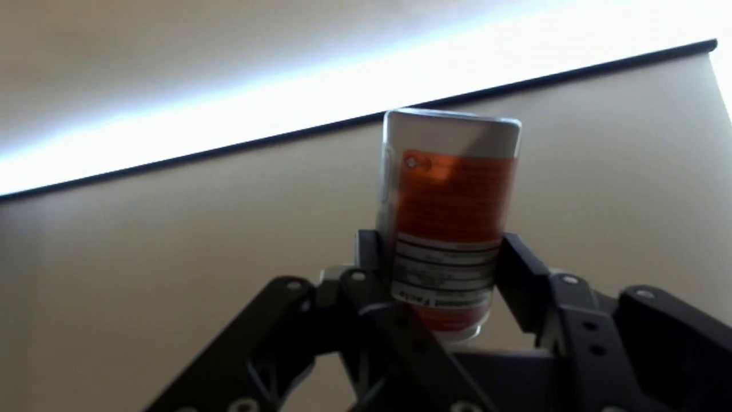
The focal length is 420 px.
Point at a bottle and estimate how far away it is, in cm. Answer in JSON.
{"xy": [452, 199], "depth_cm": 13.2}
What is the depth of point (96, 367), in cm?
60.3
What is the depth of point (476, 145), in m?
0.13
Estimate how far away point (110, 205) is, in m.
0.65
